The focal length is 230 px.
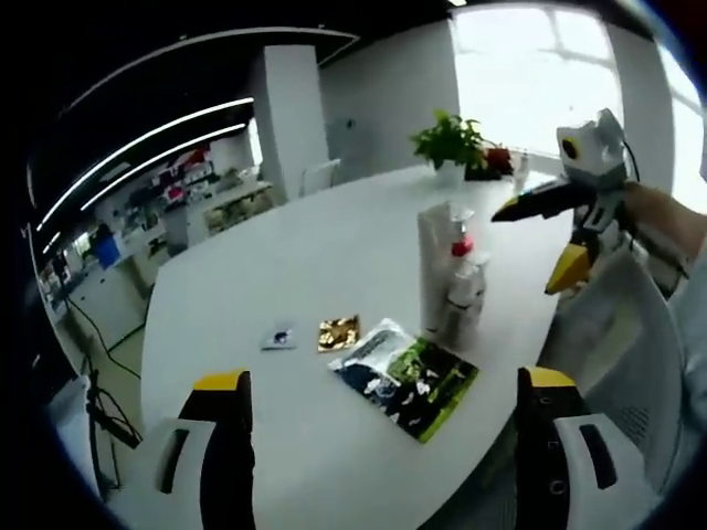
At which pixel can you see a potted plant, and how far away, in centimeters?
(451,145), 90.0 centimeters

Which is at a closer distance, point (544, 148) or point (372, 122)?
point (544, 148)

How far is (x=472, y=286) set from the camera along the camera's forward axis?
232 mm

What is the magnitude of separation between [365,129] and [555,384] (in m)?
3.124

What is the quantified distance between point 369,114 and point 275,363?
2.970 meters

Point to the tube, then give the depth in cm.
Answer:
(435,261), 22.7 cm

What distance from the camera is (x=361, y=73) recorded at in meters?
2.118

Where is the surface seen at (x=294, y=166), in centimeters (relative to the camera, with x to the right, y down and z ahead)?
(-94.1, -122.1, 238.5)

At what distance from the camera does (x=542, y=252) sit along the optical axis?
0.452 m

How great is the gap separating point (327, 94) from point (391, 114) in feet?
3.676

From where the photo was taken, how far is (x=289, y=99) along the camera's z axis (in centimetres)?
194.1

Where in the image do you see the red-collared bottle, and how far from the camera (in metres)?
[465,271], 0.233 metres

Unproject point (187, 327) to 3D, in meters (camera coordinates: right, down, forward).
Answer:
(-0.405, 0.118, 0.370)

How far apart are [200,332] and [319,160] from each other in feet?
8.858

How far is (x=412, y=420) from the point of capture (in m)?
0.213

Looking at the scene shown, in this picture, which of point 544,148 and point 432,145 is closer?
point 432,145

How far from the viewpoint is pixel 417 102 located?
202.5 centimetres

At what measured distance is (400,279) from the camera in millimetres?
432

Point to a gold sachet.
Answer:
(338,331)

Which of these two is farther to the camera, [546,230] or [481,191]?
[481,191]

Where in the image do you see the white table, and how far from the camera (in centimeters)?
(298, 254), 57.6 centimeters

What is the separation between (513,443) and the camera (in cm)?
16.3

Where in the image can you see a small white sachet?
(278,337)
